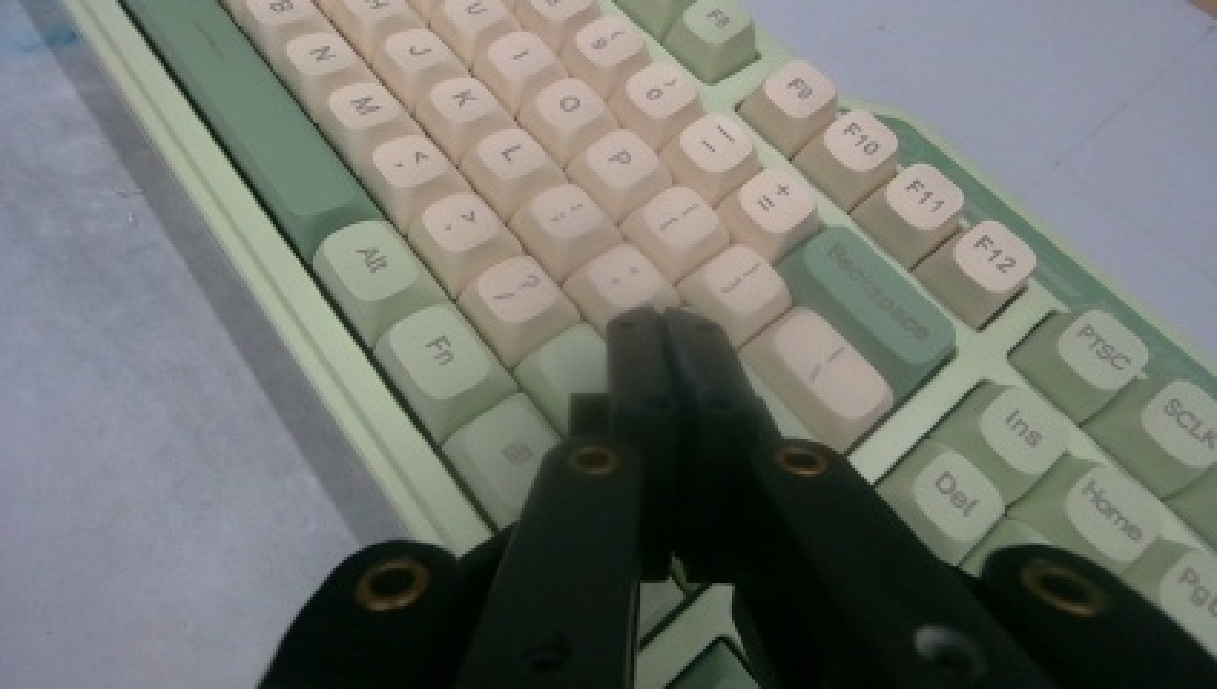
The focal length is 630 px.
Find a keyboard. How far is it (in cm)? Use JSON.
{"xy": [480, 173], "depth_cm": 13.2}
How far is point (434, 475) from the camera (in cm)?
10.8
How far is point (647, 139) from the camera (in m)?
0.14
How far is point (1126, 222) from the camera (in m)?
0.20
